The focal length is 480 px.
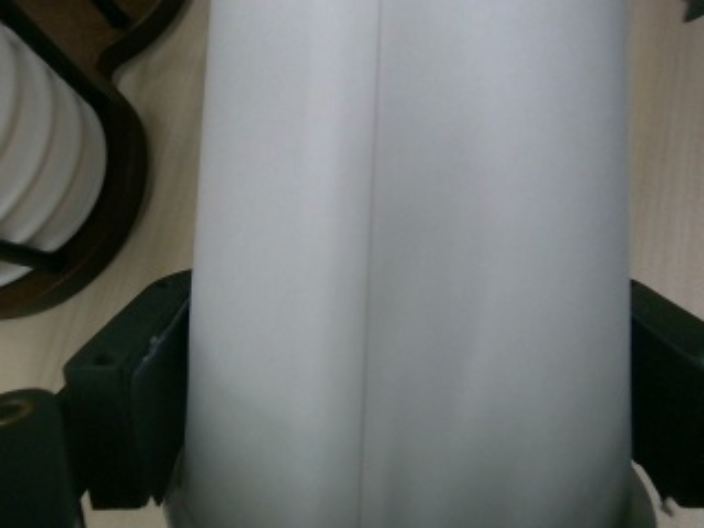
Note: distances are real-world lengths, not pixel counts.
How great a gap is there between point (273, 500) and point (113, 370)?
2.6 cm

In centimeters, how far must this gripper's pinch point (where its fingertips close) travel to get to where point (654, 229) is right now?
10.0

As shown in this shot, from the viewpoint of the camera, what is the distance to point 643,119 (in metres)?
0.164

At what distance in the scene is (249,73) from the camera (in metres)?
0.060

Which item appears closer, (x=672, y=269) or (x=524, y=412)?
(x=524, y=412)

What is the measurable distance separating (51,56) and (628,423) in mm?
187

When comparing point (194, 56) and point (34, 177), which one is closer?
point (34, 177)

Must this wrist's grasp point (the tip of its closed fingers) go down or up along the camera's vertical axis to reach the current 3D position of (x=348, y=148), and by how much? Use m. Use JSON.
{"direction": "up", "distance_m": 0.021}

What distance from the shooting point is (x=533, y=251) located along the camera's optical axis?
53mm

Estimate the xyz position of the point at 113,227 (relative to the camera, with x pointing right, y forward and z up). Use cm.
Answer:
(-8.5, 16.8, 1.3)

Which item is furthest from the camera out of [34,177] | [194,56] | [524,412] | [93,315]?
[194,56]

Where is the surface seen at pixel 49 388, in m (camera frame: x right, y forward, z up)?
(-0.108, 0.167, -0.044)

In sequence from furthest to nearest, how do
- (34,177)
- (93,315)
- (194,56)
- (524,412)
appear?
(194,56), (93,315), (34,177), (524,412)

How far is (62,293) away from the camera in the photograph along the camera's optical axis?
168mm

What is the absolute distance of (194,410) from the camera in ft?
0.225

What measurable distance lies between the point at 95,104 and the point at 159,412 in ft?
0.497

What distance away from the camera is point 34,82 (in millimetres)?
143

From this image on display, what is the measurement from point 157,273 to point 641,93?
18.3 cm

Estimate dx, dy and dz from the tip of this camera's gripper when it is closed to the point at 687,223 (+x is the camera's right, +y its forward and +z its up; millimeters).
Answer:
(100, 40, 21)

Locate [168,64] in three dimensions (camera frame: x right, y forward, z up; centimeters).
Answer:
(-7.6, 19.5, 8.2)

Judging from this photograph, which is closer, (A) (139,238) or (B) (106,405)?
(B) (106,405)

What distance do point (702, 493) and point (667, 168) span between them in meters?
0.129

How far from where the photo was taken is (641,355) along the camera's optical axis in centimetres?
6.7

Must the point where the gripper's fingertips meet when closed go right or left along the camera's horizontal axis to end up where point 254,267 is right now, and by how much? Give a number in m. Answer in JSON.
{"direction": "left", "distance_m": 0.020}

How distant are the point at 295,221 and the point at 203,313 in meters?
0.021

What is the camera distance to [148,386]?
0.214 feet

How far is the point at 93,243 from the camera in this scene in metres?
0.166
